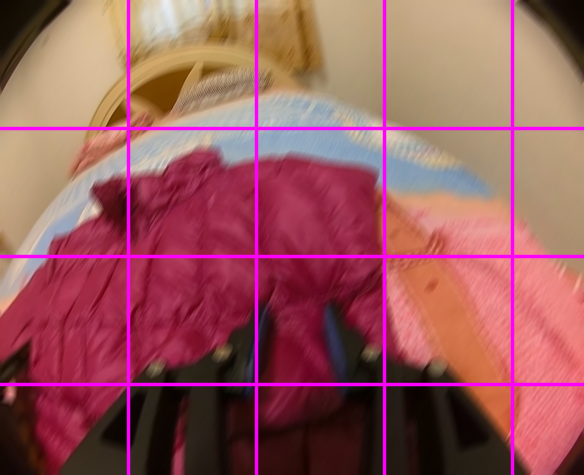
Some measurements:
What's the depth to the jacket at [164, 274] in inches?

5.5 inches

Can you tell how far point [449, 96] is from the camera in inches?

29.7 inches

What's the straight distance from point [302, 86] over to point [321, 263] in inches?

63.4 inches

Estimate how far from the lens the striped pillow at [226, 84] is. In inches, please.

37.7 inches

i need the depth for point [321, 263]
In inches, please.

4.6 inches

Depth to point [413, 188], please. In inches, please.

8.1 inches

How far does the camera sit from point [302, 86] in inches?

48.9 inches

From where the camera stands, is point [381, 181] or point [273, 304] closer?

point [273, 304]

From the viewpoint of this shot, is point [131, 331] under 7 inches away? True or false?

true

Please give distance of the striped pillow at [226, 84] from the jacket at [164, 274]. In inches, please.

50.9 inches

